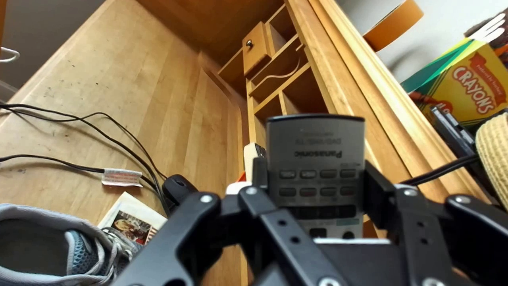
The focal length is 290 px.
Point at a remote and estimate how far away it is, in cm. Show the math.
Location: (314, 141)
Edge pixels: (268, 176), (362, 176)
Span in pixels = 362 - 268 = 94 px
True span ≈ 4.7 cm
Distance from the camera = focal length * true span / span in pixels = 290 * 4.7 / 94 = 14.5 cm
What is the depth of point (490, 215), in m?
0.107
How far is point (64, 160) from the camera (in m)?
0.447
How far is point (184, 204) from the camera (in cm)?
11.3
